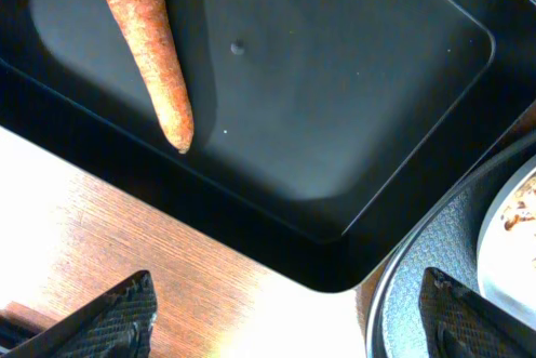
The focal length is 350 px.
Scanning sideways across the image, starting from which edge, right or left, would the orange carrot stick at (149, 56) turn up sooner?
Left.

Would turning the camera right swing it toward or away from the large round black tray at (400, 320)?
Toward.

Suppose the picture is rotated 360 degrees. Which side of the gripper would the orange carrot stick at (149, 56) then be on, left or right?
Left.

